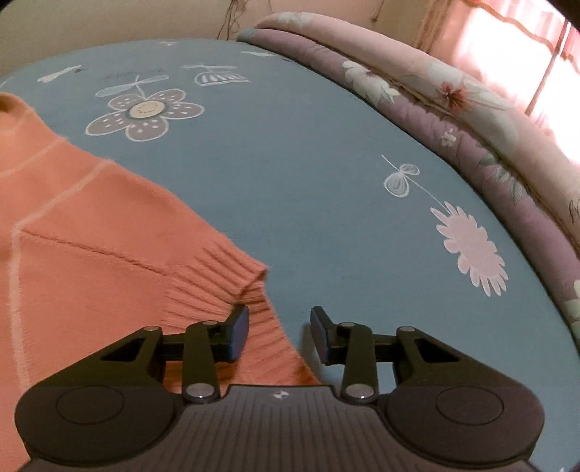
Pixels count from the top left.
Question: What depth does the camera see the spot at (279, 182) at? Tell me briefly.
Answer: Somewhere near 25.4 centimeters.

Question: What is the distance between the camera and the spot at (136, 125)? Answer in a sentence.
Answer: The camera is 26.9 centimeters from the spot at (136, 125).

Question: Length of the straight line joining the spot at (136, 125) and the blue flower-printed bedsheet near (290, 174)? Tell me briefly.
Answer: Best guess: 19.9 centimeters.

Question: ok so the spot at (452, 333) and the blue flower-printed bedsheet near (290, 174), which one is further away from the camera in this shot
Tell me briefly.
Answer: The blue flower-printed bedsheet near (290, 174), I'd say.

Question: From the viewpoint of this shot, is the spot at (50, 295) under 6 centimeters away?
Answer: no

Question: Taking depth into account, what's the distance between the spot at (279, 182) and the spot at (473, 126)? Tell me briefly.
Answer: Roughly 42.6 centimeters.

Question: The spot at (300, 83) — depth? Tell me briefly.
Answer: Maybe 51.1 centimeters.

